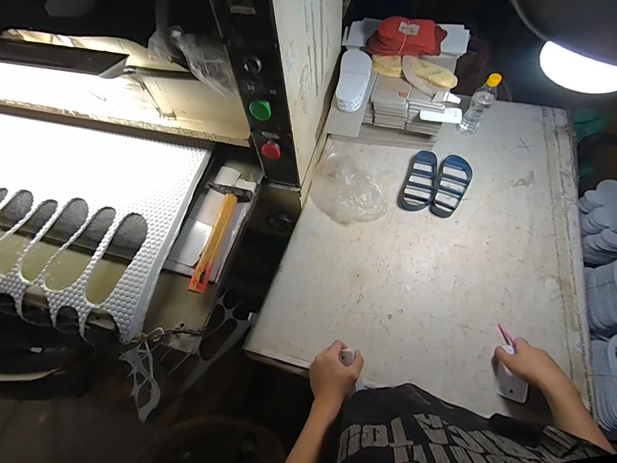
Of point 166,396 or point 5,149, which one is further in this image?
point 166,396

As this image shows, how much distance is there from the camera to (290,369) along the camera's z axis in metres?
0.634

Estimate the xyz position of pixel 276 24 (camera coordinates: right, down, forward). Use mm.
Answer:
(-46, -294, 398)

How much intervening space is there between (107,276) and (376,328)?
0.627 metres

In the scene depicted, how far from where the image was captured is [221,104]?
2.002 feet

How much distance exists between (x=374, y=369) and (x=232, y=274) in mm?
961

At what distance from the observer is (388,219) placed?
0.790 metres

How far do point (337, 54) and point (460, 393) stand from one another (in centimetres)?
93.4

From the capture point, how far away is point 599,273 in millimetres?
898

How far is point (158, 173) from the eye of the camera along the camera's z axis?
72.9 centimetres

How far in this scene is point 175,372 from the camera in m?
1.298

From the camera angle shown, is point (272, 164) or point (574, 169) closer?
point (272, 164)

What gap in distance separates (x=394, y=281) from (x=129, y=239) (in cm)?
63.7

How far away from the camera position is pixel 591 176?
1.157 m

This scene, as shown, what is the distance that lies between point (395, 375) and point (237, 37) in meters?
0.700

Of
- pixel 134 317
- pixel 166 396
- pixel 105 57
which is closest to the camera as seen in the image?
pixel 105 57

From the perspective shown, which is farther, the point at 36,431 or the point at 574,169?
the point at 36,431

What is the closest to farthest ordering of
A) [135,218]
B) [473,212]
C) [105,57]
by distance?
1. [105,57]
2. [135,218]
3. [473,212]

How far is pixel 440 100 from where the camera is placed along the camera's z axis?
73.6cm

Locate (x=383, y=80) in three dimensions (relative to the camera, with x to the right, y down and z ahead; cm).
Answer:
(21.5, -43.0, 80.3)

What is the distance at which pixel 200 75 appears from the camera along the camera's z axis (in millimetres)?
479

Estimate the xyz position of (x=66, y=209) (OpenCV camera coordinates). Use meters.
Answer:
(-0.593, -0.055, 0.689)

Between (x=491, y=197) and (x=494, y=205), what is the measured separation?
0.024 meters
